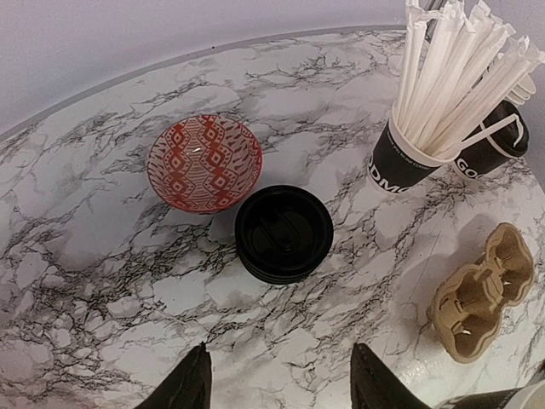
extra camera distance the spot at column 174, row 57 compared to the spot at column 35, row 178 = 0.121 m
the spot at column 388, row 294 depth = 0.304 m
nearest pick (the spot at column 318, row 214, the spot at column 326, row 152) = the spot at column 318, row 214
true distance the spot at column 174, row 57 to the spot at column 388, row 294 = 0.485 m
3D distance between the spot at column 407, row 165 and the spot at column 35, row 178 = 0.478 m
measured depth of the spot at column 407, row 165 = 0.279 m
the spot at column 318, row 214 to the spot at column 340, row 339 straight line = 0.136 m
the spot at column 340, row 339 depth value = 0.280 m
